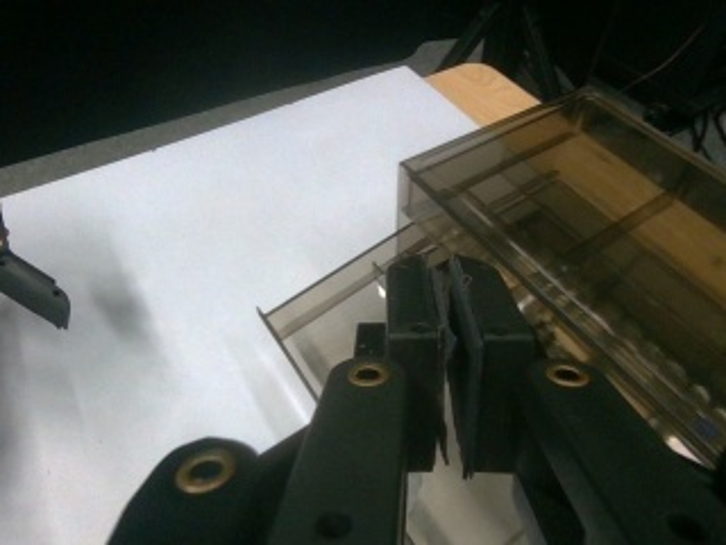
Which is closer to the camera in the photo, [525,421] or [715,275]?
[525,421]

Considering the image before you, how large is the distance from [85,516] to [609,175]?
33.2 centimetres

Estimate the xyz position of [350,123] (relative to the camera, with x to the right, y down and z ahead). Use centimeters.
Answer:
(-1.0, -12.8, 42.6)

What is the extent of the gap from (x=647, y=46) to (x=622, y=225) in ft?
4.334

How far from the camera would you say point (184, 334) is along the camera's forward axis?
304 mm

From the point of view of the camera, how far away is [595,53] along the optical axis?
1.206 meters

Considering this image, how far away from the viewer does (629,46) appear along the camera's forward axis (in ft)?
4.220

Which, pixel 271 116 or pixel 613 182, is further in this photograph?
pixel 271 116

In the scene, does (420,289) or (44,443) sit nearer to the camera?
(420,289)

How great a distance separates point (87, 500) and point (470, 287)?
24.7 cm

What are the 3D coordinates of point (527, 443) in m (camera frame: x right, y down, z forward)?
(0.024, 0.025, 0.071)

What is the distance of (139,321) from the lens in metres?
0.311

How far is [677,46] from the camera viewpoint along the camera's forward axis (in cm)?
119.6

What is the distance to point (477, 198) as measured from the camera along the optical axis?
0.923 feet

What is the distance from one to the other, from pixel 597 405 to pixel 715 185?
233 millimetres

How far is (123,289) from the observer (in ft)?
1.070

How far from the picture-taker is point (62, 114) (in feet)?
2.464
